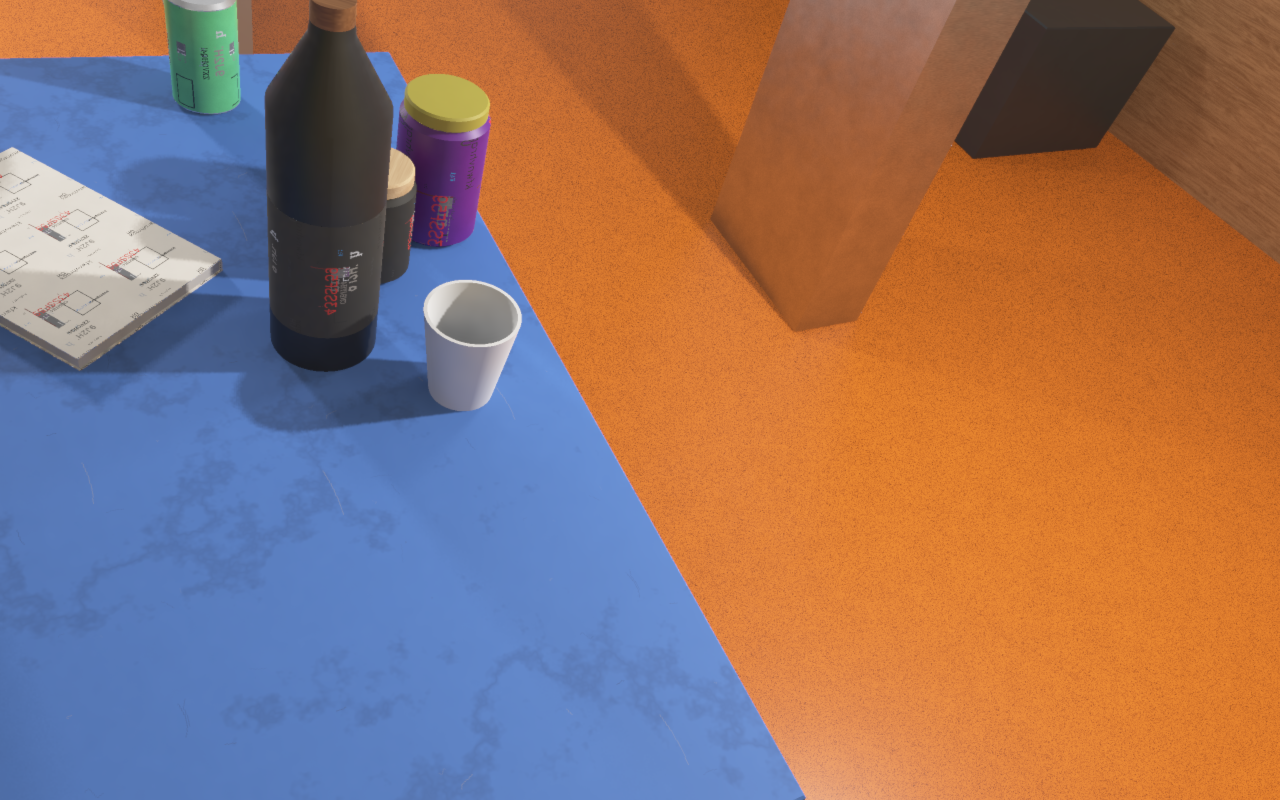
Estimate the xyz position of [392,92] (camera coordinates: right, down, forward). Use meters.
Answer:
(-0.285, -0.354, 1.160)

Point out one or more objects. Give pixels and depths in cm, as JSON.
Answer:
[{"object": "cup", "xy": [469, 322], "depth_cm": 86.5}, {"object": "jar", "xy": [444, 154], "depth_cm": 91.2}]

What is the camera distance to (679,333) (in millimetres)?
2108

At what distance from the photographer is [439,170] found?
3.033 ft

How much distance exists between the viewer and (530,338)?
941mm

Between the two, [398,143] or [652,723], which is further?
[398,143]

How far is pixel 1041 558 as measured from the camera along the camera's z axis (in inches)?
75.68

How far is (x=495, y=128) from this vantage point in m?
2.46

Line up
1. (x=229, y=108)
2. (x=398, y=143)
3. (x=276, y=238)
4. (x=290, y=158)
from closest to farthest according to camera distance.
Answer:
(x=290, y=158)
(x=276, y=238)
(x=398, y=143)
(x=229, y=108)

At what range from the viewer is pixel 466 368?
812 millimetres

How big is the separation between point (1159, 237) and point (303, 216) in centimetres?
280.2

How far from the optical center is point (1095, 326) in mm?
2509

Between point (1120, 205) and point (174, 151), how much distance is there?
2752 mm

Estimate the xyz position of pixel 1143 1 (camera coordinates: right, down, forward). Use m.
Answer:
(1.559, -1.234, 3.119)

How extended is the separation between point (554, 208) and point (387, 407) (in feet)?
4.98

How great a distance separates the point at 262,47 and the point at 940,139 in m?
1.62

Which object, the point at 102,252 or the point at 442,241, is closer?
the point at 102,252

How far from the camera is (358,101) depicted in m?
0.69
